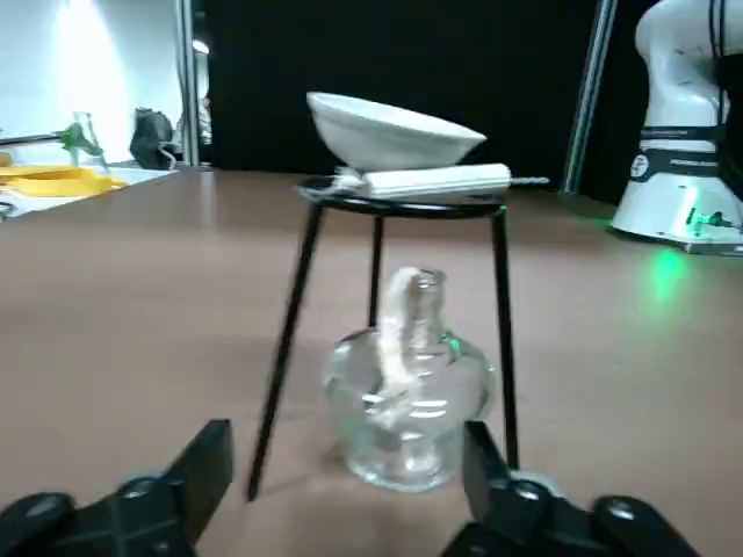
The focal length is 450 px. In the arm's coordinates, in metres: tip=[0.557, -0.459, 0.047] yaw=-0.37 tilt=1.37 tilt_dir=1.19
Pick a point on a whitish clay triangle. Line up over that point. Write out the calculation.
Whitish clay triangle: pixel (435, 179)
Going straight down, the gripper lands at: (345, 540)
Offset right in the picture ≈ 0.025 m
Offset up in the picture ≈ 0.025 m
Picture right, in the arm's axes = (cos(yaw), sin(yaw)) = (cos(-0.37), sin(-0.37)) = (0.932, -0.362)
Picture up, in the arm's axes = (-sin(yaw), cos(yaw)) = (0.362, 0.932)
Move = offset right × picture right + offset up × picture up = 0.025 × (0.932, -0.362) + 0.025 × (0.362, 0.932) = (0.032, 0.014) m
Goal = tip + move = (0.557, -0.459) + (0.032, 0.014) = (0.589, -0.445) m
Length of the move = √(0.032² + 0.014²) = 0.035 m
Lined up before the move (within 0.02 m)? 0.035 ≥ 0.02, so no
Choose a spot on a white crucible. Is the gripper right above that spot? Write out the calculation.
White crucible: pixel (389, 129)
Going straight down, the gripper lands at: (345, 540)
Offset right in the picture ≈ 0.008 m
Offset up in the picture ≈ 0.029 m
Picture right, in the arm's axes = (cos(yaw), sin(yaw)) = (cos(-0.37), sin(-0.37)) = (0.932, -0.362)
Picture up, in the arm's axes = (-sin(yaw), cos(yaw)) = (0.362, 0.932)
Move = offset right × picture right + offset up × picture up = 0.008 × (0.932, -0.362) + 0.029 × (0.362, 0.932) = (0.018, 0.024) m
Goal = tip + move = (0.557, -0.459) + (0.018, 0.024) = (0.575, -0.435) m
Length of the move = √(0.018² + 0.024²) = 0.030 m
Lined up (within 0.02 m)? 0.030 ≥ 0.02, so no
